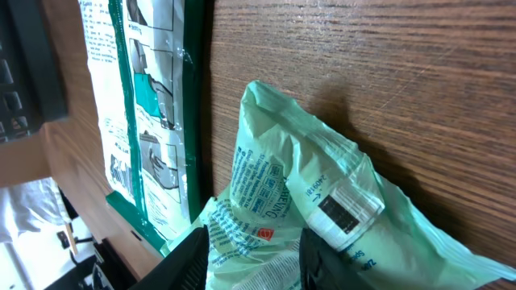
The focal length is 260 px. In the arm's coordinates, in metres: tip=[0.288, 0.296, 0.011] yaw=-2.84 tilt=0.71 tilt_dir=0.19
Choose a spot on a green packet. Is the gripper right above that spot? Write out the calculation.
Green packet: at (307, 184)
Spot straight below the gripper: (259, 236)
Offset right in the picture ≈ 0.017 m
Offset up in the picture ≈ 0.028 m
Picture right, in the arm's axes = (cos(yaw), sin(yaw)) = (cos(-2.84), sin(-2.84)) = (-0.955, -0.297)
Picture up, in the arm's axes = (-sin(yaw), cos(yaw)) = (0.297, -0.955)
Move = offset right × picture right + offset up × picture up = 0.017 × (-0.955, -0.297) + 0.028 × (0.297, -0.955) = (-0.008, -0.032) m
Goal = tip + move = (0.288, 0.296) + (-0.008, -0.032) = (0.280, 0.264) m
Length of the move = √((-0.008)² + (-0.032)²) = 0.033 m
Lined up (within 0.02 m)? 0.033 ≥ 0.02, so no
